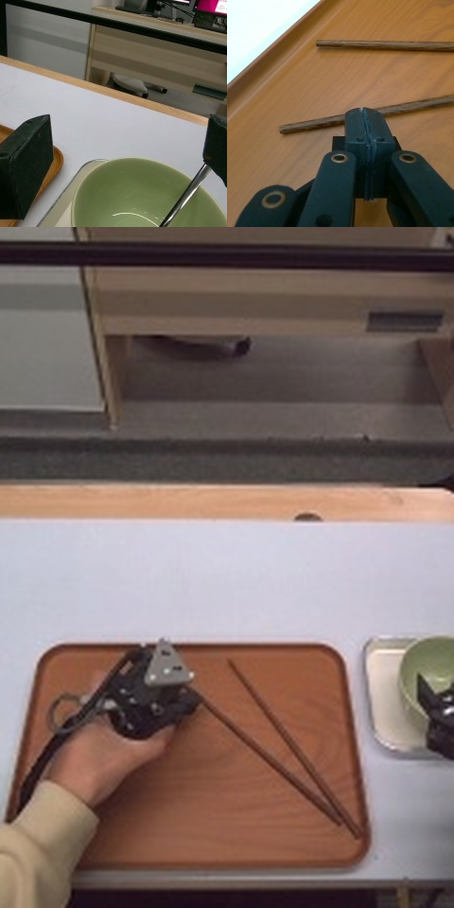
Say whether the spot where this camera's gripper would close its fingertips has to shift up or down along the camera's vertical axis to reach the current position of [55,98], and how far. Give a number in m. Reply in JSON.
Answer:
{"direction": "up", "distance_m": 0.038}

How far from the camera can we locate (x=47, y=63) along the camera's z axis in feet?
5.414

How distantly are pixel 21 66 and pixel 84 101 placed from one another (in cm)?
28.0

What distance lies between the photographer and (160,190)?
0.203m

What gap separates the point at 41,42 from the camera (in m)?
1.584

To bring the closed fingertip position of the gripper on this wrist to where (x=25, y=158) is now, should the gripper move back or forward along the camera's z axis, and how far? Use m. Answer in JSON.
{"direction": "back", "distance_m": 0.041}

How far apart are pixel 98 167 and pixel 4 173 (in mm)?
123

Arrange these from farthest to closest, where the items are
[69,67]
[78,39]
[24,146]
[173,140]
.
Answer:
[69,67] > [78,39] > [173,140] > [24,146]

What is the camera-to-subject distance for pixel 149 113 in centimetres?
43.5

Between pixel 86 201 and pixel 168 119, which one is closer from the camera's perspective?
pixel 86 201

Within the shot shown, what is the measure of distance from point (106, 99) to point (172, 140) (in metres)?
0.171

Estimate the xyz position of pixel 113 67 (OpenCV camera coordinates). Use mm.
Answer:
(-4, -339, 1518)

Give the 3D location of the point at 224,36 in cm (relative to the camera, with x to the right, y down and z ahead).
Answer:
(61.5, -42.7, 113.7)

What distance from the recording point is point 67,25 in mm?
1462

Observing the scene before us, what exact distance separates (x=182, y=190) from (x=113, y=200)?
66 millimetres

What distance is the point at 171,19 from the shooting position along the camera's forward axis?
145.3cm

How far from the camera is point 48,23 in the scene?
1.501m

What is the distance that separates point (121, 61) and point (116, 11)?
327 millimetres

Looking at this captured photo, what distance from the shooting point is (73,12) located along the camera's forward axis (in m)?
1.132

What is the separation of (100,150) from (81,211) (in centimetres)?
14.8

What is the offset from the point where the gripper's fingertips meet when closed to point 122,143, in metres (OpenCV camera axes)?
(0.007, 0.039, 0.217)

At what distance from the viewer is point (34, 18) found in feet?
4.993

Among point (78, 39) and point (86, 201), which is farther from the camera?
point (78, 39)

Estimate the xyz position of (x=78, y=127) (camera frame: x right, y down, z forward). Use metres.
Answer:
(-0.059, 0.023, 0.346)

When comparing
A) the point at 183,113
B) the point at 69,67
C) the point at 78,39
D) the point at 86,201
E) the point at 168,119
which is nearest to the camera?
the point at 86,201

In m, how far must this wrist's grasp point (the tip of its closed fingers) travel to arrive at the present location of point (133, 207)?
0.131

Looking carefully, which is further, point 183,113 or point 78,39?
point 78,39
